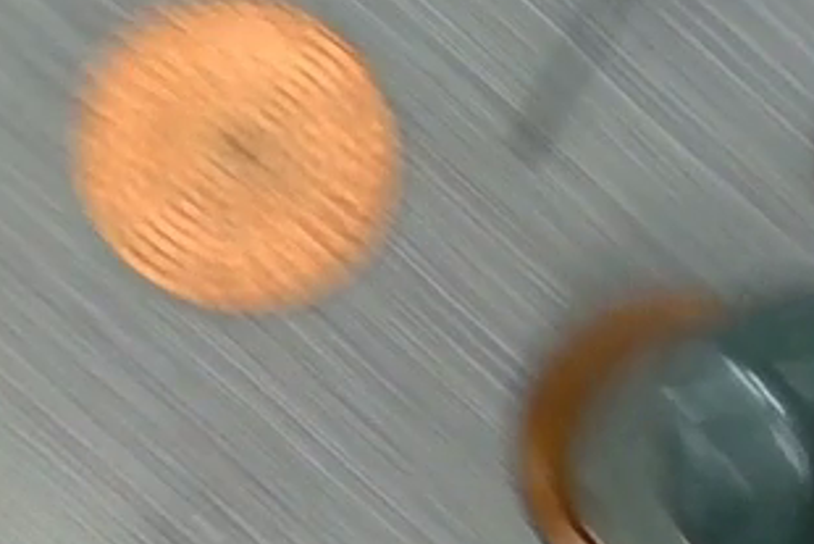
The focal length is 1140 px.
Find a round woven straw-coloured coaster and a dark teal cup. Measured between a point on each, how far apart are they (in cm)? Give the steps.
Round woven straw-coloured coaster: pixel (237, 130), depth ≈ 38.3 cm
Dark teal cup: pixel (770, 445), depth ≈ 37.7 cm
Difference in the image plane ≈ 20.7 cm
Depth difference = 38.3 - 37.7 = 0.6 cm
Straight-line distance = √(difference in the image plane² + depth difference²) = √(20.7² + 0.6²) = 20.7 cm
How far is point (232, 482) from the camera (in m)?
0.381
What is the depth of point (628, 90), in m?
0.399
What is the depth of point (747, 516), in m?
0.374
